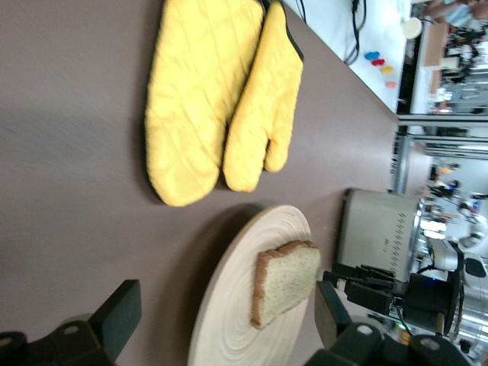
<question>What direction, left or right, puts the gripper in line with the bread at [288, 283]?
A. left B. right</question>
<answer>B</answer>
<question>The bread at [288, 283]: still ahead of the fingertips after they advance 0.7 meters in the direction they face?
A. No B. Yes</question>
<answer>A</answer>
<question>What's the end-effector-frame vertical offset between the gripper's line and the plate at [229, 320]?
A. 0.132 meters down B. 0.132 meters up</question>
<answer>A</answer>
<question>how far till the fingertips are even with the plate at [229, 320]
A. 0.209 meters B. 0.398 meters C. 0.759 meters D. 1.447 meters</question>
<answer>A</answer>
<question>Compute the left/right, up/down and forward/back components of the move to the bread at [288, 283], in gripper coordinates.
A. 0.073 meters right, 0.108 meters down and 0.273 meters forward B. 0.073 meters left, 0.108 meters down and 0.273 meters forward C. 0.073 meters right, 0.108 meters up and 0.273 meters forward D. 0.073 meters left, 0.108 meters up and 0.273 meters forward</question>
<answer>A</answer>
